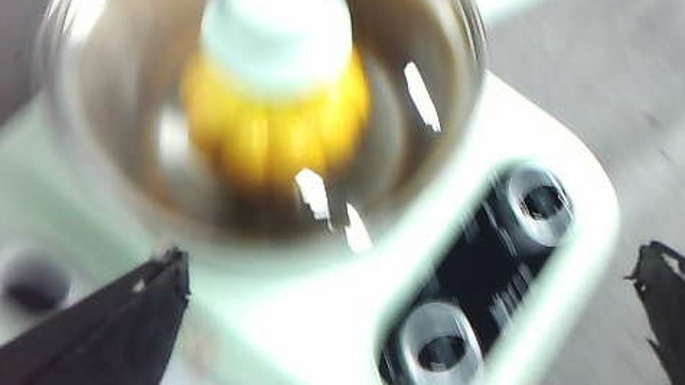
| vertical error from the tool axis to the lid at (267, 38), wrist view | up 1.9 centimeters |
